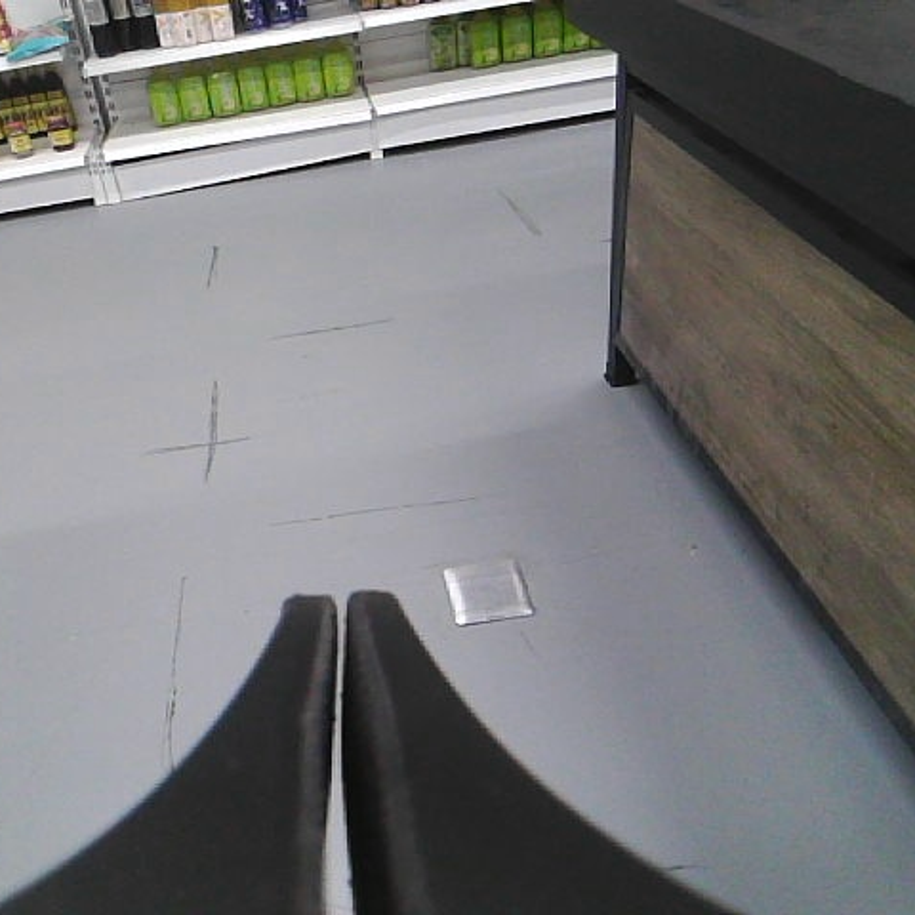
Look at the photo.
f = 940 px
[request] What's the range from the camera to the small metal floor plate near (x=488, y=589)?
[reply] I'd estimate 142.5 centimetres.
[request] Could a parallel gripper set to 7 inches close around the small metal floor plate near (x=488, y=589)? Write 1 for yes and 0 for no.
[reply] 1
